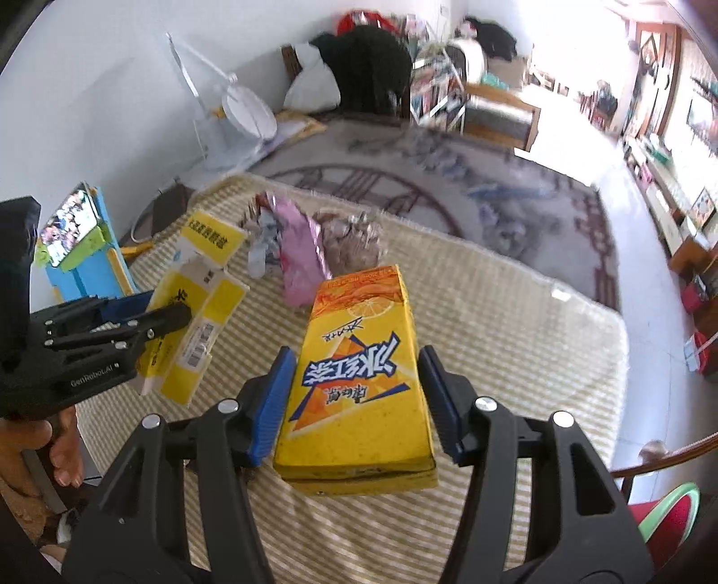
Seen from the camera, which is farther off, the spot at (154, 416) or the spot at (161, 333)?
spot at (161, 333)

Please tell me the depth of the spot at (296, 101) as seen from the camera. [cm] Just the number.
59.9

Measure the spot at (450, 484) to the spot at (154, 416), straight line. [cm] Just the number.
23.1

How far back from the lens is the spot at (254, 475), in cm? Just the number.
19.6

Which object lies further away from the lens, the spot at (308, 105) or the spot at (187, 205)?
spot at (308, 105)

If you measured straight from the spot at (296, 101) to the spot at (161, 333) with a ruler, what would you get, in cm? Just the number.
68.2

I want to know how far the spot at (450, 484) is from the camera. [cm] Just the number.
18.2

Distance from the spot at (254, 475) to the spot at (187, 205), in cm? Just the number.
45.7

